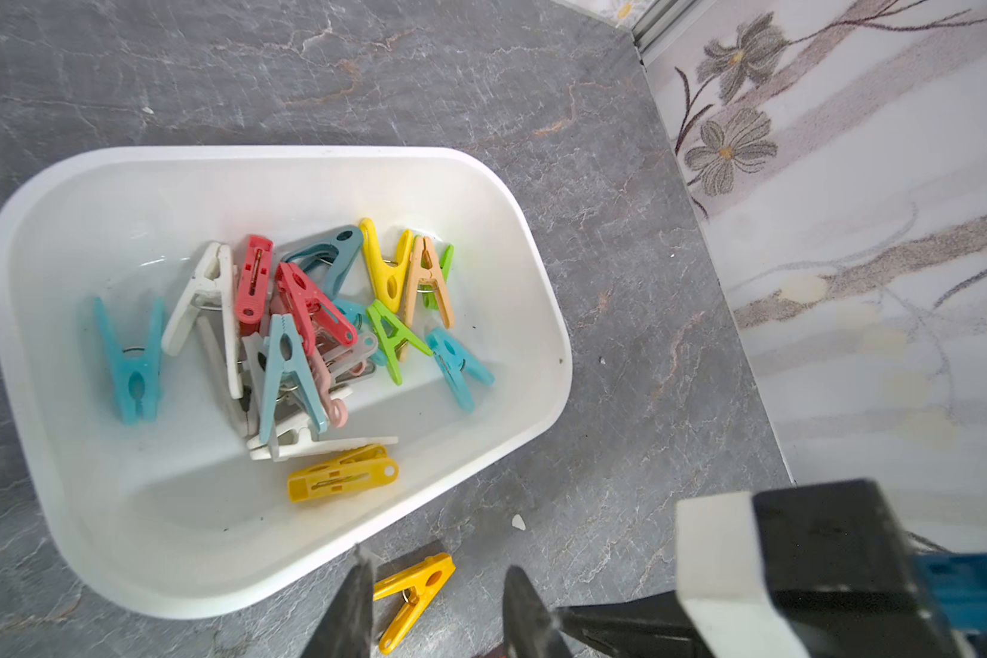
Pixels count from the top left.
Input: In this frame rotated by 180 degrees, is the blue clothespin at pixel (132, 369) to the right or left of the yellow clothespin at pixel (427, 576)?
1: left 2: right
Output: 2
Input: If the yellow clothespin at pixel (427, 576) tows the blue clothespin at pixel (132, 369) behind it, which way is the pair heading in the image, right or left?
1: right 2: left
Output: 1
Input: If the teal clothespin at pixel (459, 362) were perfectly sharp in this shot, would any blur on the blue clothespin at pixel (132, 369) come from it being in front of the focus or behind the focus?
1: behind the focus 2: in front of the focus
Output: 2
